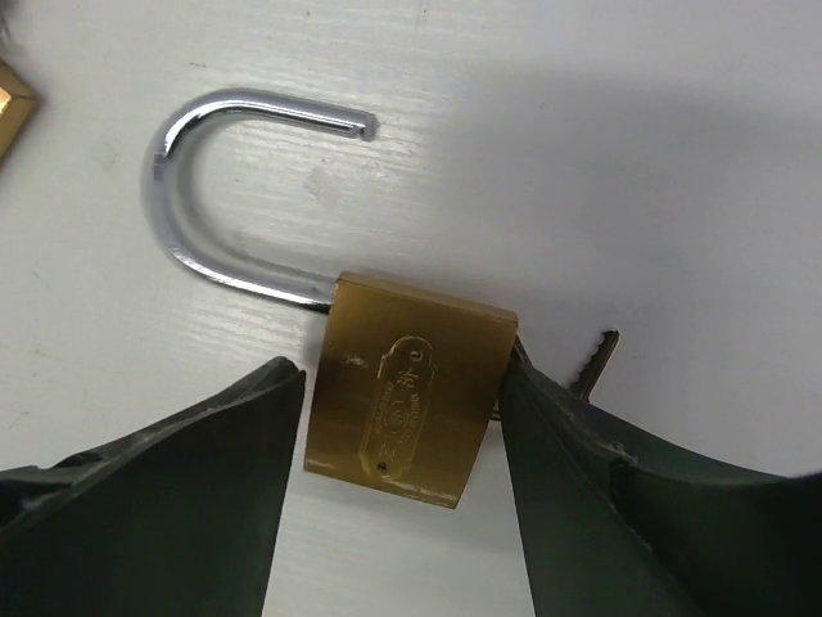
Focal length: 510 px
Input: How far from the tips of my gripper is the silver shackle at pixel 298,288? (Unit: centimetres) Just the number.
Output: 4.0
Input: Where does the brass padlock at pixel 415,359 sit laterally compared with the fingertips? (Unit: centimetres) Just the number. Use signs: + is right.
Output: 0.5
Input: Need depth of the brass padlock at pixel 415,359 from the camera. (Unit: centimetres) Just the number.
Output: 14.0
